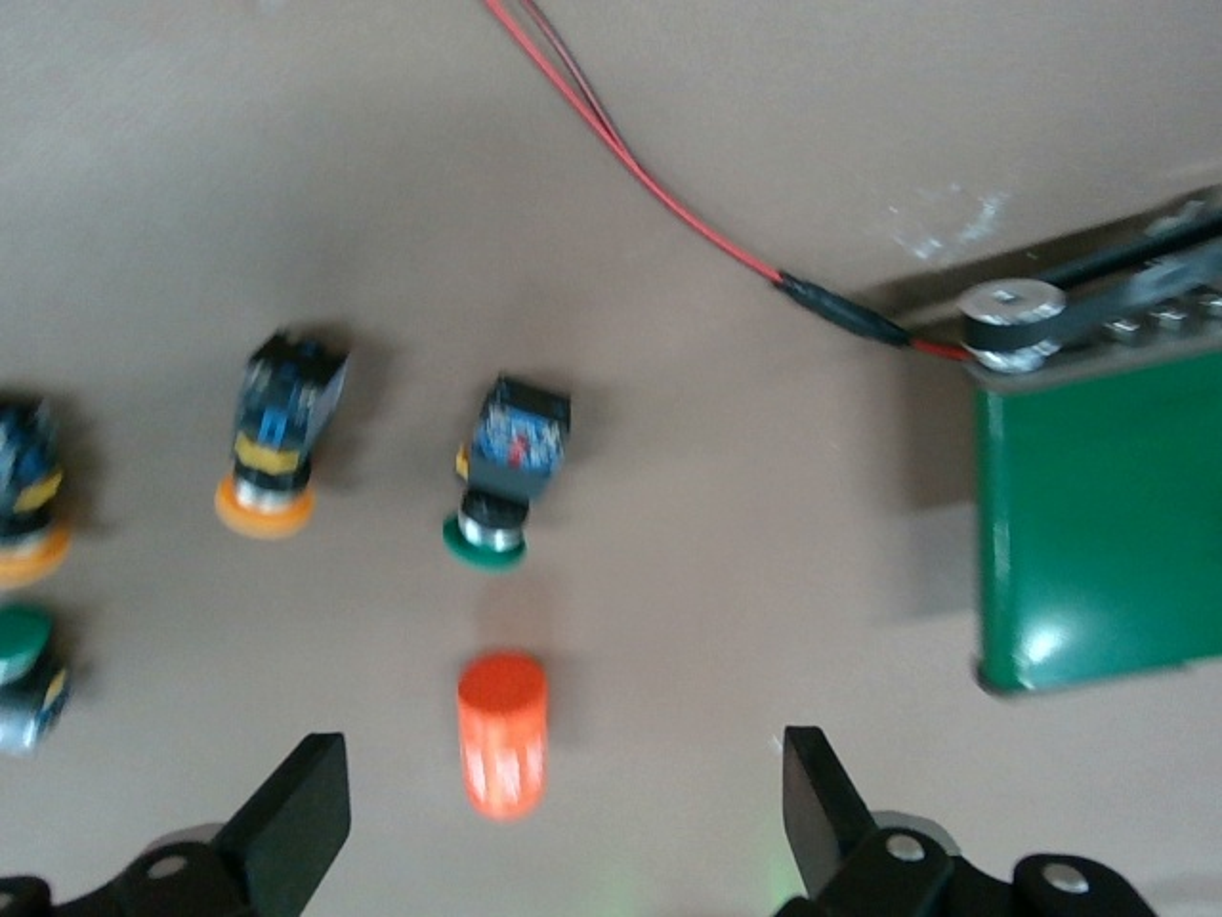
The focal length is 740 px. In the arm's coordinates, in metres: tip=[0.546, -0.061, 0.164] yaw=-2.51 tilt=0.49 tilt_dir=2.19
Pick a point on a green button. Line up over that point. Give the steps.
Green button: at (506, 476)
Where the gripper would land: (593, 384)
Offset right in the image ≈ -0.035 m
Offset up in the image ≈ -0.026 m
Image right, in the arm's axes = (cos(yaw), sin(yaw)) = (cos(-2.51), sin(-2.51)) = (-0.807, -0.590)
Image up, in the arm's axes = (-sin(yaw), cos(yaw)) = (0.590, -0.807)
Move = offset right × image right + offset up × image up = -0.035 × (-0.807, -0.590) + (-0.026) × (0.590, -0.807) = (0.013, 0.042) m
Target = tip + move = (0.546, -0.061) + (0.013, 0.042) = (0.559, -0.019) m
Length of the move = √(0.013² + 0.042²) = 0.044 m
Lined up already (within 0.02 m)? 0.044 ≥ 0.02, so no
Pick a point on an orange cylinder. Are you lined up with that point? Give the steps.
Orange cylinder: at (501, 734)
Where the gripper would land: (593, 384)
Offset right in the image ≈ -0.050 m
Offset up in the image ≈ -0.168 m
Image right, in the arm's axes = (cos(yaw), sin(yaw)) = (cos(-2.51), sin(-2.51)) = (-0.807, -0.590)
Image up, in the arm's axes = (-sin(yaw), cos(yaw)) = (0.590, -0.807)
Move = offset right × image right + offset up × image up = -0.050 × (-0.807, -0.590) + (-0.168) × (0.590, -0.807) = (-0.059, 0.165) m
Target = tip + move = (0.546, -0.061) + (-0.059, 0.165) = (0.487, 0.104) m
Length of the move = √((-0.059)² + 0.165²) = 0.175 m
Lined up (within 0.02 m)? 0.175 ≥ 0.02, so no
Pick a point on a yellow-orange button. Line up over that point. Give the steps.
Yellow-orange button: at (279, 446)
Where the gripper would land: (593, 384)
Offset right in the image ≈ -0.120 m
Offset up in the image ≈ -0.005 m
Image right, in the arm's axes = (cos(yaw), sin(yaw)) = (cos(-2.51), sin(-2.51)) = (-0.807, -0.590)
Image up, in the arm's axes = (-sin(yaw), cos(yaw)) = (0.590, -0.807)
Move = offset right × image right + offset up × image up = -0.120 × (-0.807, -0.590) + (-0.005) × (0.590, -0.807) = (0.094, 0.075) m
Target = tip + move = (0.546, -0.061) + (0.094, 0.075) = (0.640, 0.014) m
Length of the move = √(0.094² + 0.075²) = 0.120 m
Lined up already (within 0.02 m)? 0.120 ≥ 0.02, so no
